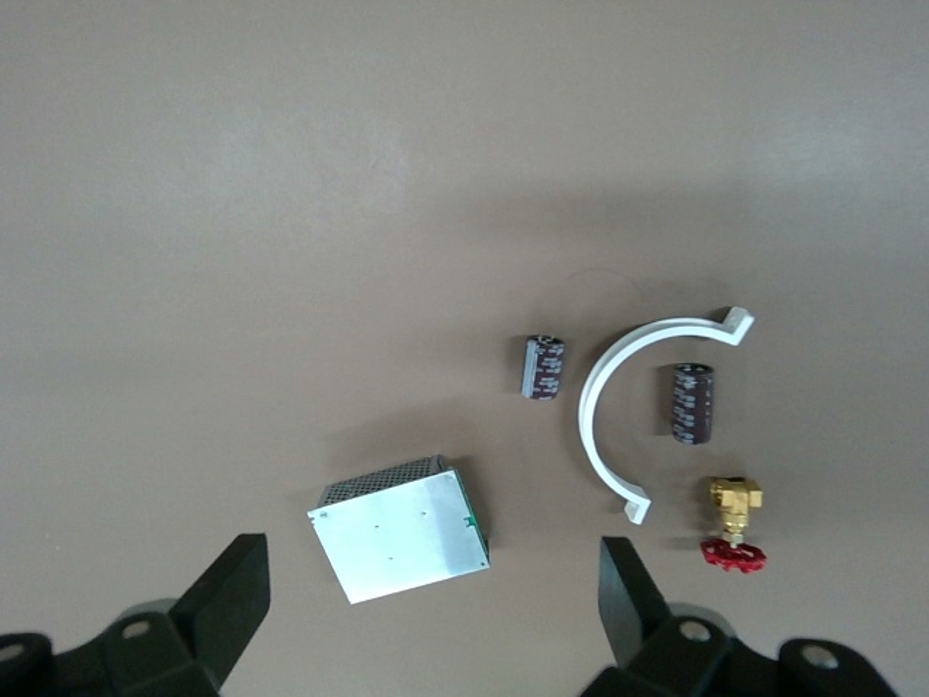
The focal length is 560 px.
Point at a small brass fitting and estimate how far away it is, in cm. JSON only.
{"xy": [736, 494], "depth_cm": 47.7}
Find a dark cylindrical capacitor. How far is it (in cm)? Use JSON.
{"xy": [691, 414], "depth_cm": 45.1}
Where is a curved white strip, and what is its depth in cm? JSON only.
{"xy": [730, 333], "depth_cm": 43.6}
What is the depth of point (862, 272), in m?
0.446
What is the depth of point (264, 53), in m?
0.408
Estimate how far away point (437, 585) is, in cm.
53.2
